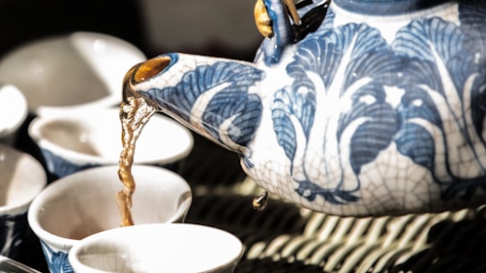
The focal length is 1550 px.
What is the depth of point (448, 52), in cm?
55.8
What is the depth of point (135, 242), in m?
0.61
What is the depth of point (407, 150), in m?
0.56
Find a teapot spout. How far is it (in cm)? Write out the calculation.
Location: (202, 95)
Edges: (129, 70), (262, 115)
Apparent size = sqrt((262 - 129)^2 + (115 - 70)^2) = 140 px
Actual size: about 5.4 cm
Depth = focal length * actual size / apparent size = 1550 * 5.4 / 140 = 59.8 cm
